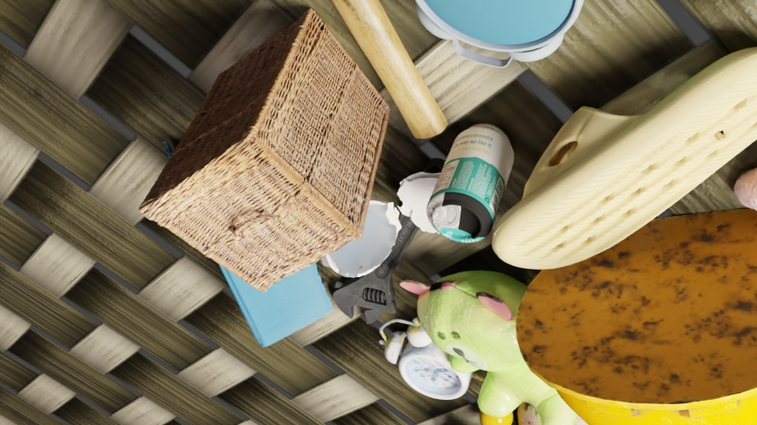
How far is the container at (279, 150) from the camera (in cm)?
59.6
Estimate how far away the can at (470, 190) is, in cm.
63.4
